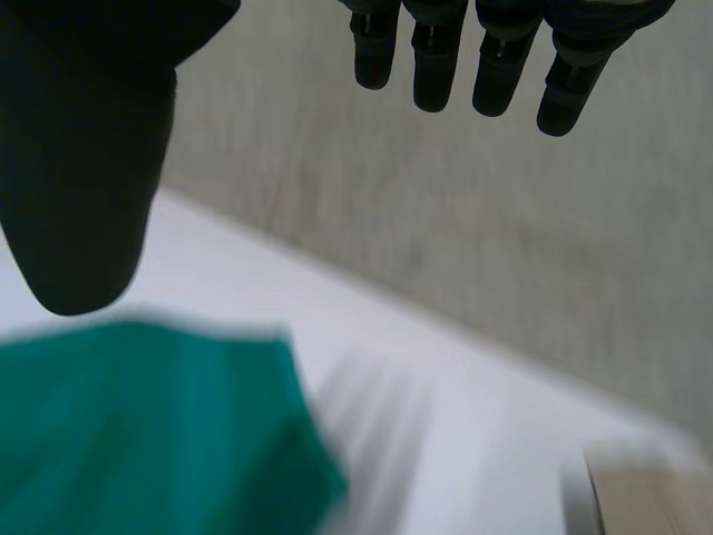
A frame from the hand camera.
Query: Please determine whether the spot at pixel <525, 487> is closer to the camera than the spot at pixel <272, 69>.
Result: yes
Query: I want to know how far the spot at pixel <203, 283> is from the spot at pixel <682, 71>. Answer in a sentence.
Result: Going straight from the spot at pixel <203, 283> to the spot at pixel <682, 71> covers 549 mm.
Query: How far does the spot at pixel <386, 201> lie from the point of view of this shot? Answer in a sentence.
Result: The camera sees the spot at pixel <386, 201> at a depth of 608 mm.
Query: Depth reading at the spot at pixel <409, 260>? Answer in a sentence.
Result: The z-distance from the camera to the spot at pixel <409, 260> is 622 mm.
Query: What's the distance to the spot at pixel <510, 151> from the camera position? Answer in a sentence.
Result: Looking through the camera, the spot at pixel <510, 151> is about 535 mm away.
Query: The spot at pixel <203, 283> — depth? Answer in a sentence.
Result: The spot at pixel <203, 283> has a depth from the camera of 468 mm.
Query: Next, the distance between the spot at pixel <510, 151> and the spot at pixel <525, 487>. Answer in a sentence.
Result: The direct distance between the spot at pixel <510, 151> and the spot at pixel <525, 487> works out to 372 mm.
